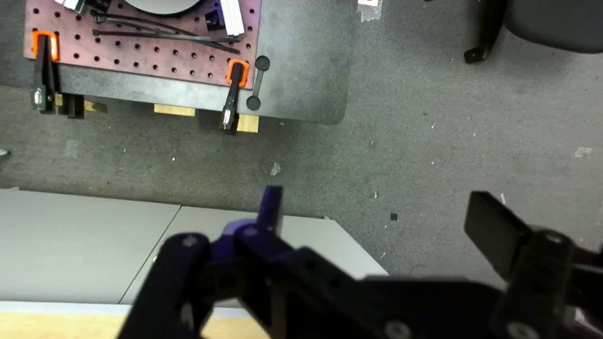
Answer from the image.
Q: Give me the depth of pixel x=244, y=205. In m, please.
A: Depth: 1.36 m.
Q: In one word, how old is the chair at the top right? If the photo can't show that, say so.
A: Unknown
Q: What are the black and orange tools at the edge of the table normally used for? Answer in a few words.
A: Clamping things in place
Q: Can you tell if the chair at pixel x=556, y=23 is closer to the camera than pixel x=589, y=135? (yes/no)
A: Yes.
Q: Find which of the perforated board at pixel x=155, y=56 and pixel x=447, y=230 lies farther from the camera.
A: That would be pixel x=447, y=230.
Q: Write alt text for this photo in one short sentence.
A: A view from above of a workshop table with a perforated board clamped to it, over a grey floor.
